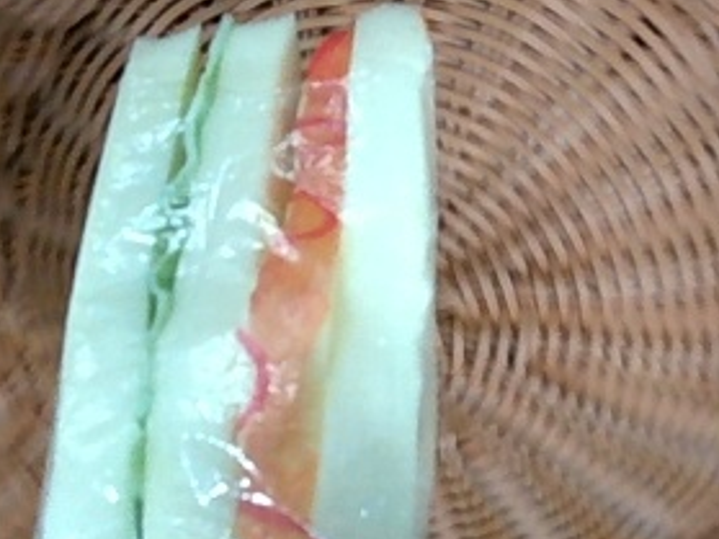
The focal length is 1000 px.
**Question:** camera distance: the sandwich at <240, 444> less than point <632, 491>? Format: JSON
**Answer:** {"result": true}

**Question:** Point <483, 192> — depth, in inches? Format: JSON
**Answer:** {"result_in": 9.9}

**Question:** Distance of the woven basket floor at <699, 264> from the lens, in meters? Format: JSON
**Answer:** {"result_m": 0.248}

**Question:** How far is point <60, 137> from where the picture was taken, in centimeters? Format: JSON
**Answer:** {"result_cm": 27.6}

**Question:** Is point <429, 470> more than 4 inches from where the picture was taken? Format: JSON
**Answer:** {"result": true}

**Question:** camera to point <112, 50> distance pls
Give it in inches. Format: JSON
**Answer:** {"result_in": 10.4}

